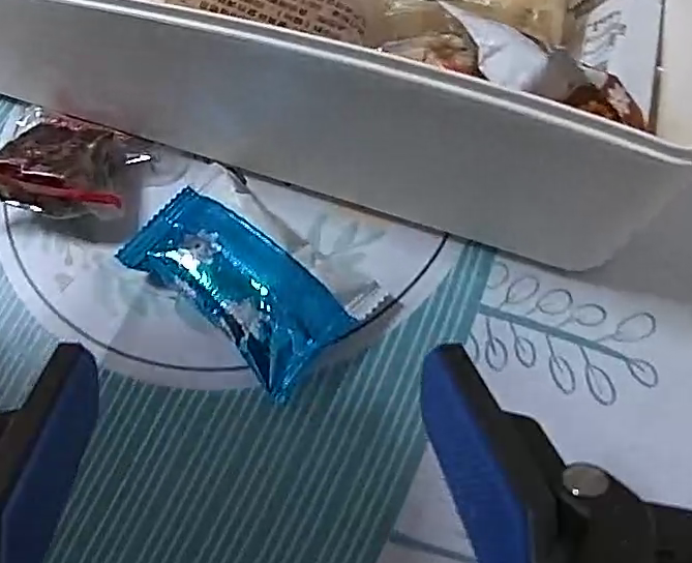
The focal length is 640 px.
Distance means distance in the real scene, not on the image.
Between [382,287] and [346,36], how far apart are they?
0.088 m

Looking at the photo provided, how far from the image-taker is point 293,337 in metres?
0.197

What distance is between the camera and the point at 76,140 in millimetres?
224

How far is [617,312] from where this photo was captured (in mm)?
213

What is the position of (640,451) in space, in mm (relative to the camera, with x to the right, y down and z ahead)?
(100, 60, 193)

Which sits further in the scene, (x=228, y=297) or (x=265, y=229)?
(x=265, y=229)

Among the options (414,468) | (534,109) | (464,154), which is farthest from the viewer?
(414,468)

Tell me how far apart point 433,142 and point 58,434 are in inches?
4.77

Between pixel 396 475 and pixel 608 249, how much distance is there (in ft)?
0.319

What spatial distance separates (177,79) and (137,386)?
0.339 ft

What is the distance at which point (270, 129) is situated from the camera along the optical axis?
0.195m

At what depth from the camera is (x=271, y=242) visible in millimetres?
204

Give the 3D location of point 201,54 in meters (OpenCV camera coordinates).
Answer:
(-0.040, -0.064, 0.167)

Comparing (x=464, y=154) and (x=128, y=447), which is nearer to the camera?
(x=464, y=154)

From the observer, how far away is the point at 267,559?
18.4 cm

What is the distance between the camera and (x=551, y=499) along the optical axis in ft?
0.274

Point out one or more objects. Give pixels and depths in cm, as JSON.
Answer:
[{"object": "white rectangular plastic bin", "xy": [257, 87], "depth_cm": 17.4}, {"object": "shiny blue foil sachet", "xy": [246, 294], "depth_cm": 19.9}]

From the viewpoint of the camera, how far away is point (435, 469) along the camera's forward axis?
19.4cm
